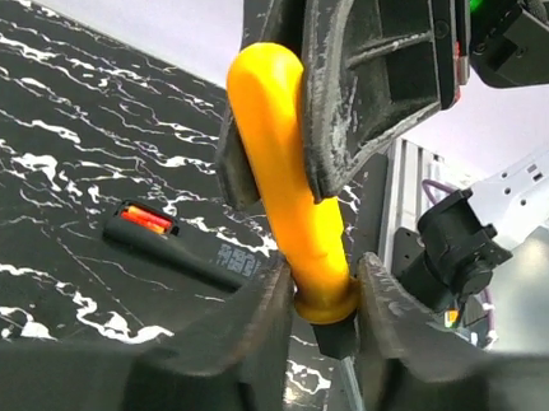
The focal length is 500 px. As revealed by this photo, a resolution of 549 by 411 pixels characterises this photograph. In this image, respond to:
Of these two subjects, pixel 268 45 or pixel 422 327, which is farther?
pixel 268 45

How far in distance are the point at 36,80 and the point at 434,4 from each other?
56.7cm

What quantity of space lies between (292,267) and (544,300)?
0.648 meters

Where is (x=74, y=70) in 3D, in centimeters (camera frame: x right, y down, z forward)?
(-24.8, -16.9, 64.5)

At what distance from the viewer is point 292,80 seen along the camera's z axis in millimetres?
107

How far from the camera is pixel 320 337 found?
144mm

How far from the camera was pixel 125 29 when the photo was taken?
28.94 inches

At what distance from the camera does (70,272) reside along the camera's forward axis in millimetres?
463

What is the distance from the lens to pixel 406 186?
72.1cm

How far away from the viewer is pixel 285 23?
0.132 m

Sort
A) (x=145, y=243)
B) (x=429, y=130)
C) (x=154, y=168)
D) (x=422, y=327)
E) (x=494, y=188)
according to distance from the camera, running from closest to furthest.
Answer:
(x=422, y=327) → (x=494, y=188) → (x=145, y=243) → (x=154, y=168) → (x=429, y=130)

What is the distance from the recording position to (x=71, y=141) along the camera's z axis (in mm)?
567

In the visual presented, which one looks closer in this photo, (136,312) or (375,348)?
(375,348)

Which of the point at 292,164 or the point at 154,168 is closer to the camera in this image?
the point at 292,164

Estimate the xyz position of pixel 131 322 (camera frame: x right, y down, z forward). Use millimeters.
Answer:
(-124, 103, 451)

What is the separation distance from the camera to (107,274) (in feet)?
1.554

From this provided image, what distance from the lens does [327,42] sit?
0.367ft

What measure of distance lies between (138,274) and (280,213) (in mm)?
392

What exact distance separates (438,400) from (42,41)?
729 millimetres

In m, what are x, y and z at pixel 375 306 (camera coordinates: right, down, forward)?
(0.021, 0.021, 0.100)

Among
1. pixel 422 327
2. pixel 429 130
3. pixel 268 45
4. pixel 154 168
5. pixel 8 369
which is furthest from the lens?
pixel 429 130

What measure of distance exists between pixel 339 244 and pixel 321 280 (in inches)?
0.42

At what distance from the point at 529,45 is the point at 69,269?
41.0 cm
